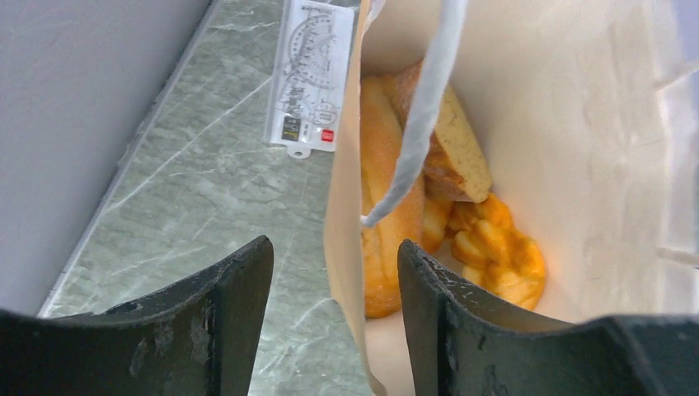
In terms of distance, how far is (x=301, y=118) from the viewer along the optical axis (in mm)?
392

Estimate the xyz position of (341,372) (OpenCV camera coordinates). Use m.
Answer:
(-0.007, 0.180, 0.371)

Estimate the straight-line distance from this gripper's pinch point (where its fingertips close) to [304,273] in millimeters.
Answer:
240

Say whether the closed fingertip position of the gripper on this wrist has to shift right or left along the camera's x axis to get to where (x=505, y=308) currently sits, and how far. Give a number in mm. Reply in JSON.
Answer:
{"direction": "right", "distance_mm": 39}

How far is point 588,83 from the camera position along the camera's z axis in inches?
7.71

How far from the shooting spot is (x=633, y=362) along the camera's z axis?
0.030m

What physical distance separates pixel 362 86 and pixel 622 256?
0.205 metres

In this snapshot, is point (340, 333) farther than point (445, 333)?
Yes

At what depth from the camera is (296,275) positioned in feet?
1.237

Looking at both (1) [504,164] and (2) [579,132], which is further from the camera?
(1) [504,164]

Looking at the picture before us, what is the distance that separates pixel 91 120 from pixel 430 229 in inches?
12.61

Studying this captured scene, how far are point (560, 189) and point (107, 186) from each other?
0.407 meters

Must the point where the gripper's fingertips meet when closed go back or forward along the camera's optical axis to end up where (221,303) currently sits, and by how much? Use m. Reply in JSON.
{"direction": "back", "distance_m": 0.063}

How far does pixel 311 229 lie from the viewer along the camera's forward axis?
0.385 m

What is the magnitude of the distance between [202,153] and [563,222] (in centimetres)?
33.7

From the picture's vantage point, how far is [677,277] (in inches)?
5.62

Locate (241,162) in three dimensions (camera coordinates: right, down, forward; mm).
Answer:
(-115, -41, 384)

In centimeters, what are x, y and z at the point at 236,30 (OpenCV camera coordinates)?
(-12.6, -19.2, 40.0)

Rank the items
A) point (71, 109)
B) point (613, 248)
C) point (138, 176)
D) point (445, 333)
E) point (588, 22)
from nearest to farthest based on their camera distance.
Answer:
point (445, 333)
point (613, 248)
point (588, 22)
point (71, 109)
point (138, 176)

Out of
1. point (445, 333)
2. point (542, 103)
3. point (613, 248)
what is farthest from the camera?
point (542, 103)

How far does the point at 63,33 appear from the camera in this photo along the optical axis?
0.262 metres

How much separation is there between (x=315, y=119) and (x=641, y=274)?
0.315m

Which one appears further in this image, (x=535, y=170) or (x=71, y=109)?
(x=71, y=109)

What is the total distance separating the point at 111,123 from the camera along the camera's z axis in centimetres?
35.2

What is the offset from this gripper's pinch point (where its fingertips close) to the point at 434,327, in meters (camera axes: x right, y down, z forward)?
(0.026, 0.012, -0.069)

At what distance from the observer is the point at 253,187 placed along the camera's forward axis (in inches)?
15.05

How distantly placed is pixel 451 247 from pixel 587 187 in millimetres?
119
